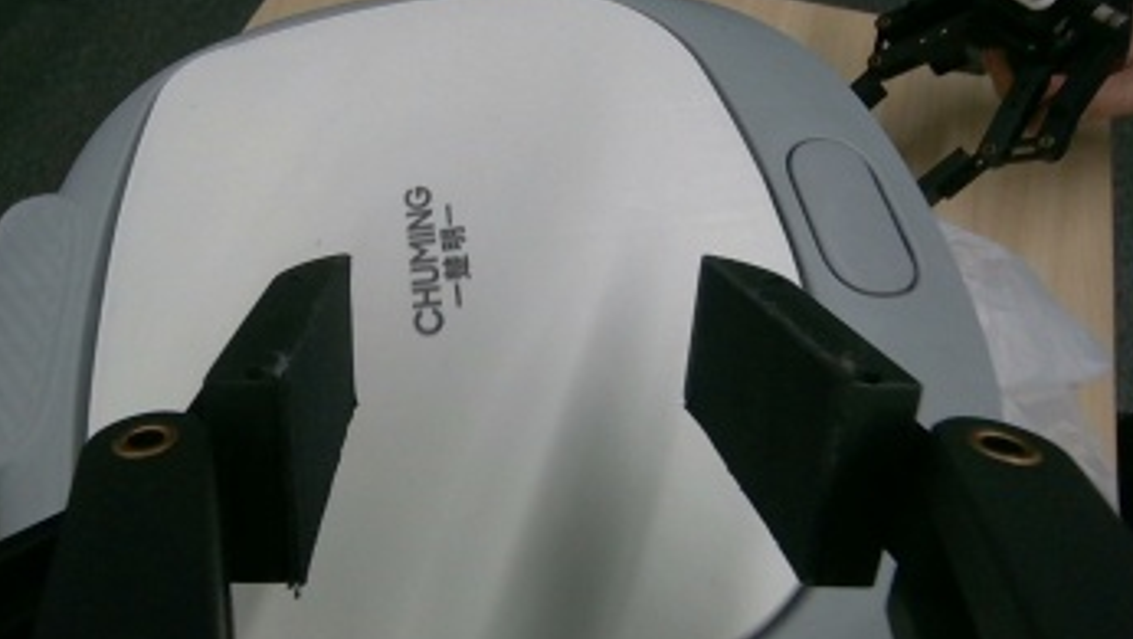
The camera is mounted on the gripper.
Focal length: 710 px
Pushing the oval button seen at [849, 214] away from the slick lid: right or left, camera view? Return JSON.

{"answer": "right"}

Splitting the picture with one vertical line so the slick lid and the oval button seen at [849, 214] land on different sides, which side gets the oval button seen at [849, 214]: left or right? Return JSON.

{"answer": "right"}

